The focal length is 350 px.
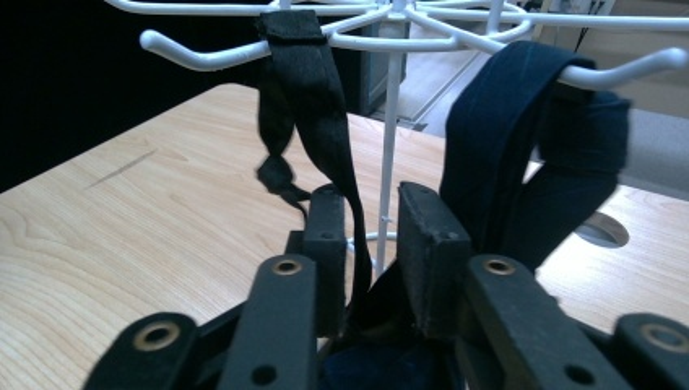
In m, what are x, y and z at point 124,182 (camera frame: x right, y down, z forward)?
(-0.239, -0.013, 0.382)

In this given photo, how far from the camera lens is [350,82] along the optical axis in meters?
1.427

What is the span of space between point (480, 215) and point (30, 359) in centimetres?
30.8

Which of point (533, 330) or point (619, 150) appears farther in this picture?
point (619, 150)

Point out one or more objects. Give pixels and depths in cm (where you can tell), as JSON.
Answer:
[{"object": "narrow black fabric strap", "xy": [314, 98], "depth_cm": 10.7}, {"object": "wider dark navy fabric band", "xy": [520, 138]}]

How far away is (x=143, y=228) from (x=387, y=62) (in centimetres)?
167.1

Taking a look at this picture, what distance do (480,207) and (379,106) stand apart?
1.788m

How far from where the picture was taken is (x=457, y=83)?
2.087m

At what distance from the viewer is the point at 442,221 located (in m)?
0.080

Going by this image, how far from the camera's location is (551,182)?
9.6 cm

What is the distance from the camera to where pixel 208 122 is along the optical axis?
48.1 cm

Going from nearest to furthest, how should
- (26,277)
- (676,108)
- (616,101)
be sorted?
(616,101), (26,277), (676,108)

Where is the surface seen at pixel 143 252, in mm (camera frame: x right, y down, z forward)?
(-174, 51, 307)

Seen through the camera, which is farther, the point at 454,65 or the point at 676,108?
the point at 454,65

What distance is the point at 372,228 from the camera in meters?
0.325

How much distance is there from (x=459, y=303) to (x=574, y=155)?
0.050 metres

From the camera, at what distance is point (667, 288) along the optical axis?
273 millimetres

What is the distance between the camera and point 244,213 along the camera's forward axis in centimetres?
34.2
